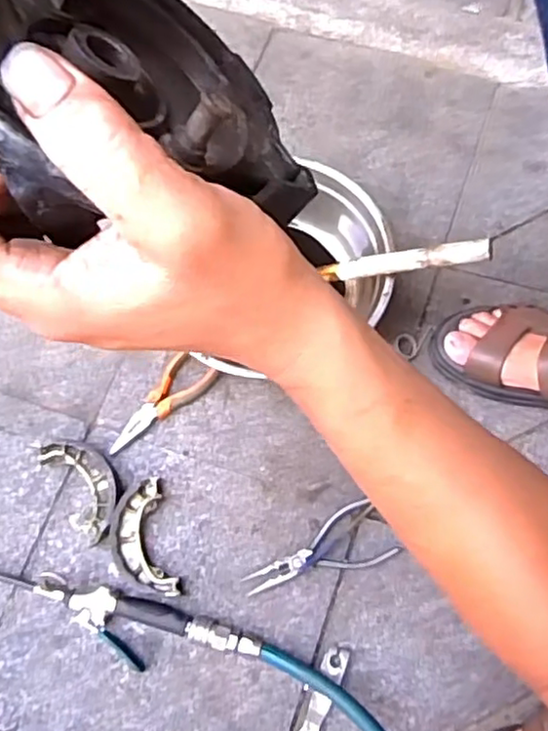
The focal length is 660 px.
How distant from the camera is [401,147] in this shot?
0.806 meters

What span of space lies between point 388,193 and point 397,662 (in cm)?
51.8

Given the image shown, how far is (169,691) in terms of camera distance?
61.6 cm

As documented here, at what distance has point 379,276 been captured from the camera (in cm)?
66.9

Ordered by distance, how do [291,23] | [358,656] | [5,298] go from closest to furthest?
[5,298], [358,656], [291,23]

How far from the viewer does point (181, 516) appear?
0.672 metres

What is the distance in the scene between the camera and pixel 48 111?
18.6 centimetres

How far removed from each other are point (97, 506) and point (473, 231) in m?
0.515

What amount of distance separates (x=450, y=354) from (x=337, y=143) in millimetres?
316

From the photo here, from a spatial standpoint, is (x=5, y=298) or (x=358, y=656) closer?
(x=5, y=298)

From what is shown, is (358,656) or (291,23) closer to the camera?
(358,656)

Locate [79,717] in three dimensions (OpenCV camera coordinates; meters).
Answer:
(-0.179, 0.331, 0.614)

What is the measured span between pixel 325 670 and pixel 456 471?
0.412 meters

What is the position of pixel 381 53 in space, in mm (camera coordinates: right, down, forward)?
(141, -396, 847)

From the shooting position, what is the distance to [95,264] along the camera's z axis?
0.675 ft

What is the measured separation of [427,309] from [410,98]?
0.944 ft

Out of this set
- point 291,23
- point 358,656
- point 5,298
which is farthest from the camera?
point 291,23

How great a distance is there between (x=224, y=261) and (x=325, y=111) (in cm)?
69.6

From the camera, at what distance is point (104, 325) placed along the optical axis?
212 millimetres

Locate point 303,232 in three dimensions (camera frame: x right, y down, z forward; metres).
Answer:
(0.038, -0.151, 0.768)

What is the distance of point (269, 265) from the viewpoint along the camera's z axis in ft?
0.718

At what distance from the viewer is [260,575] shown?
641mm
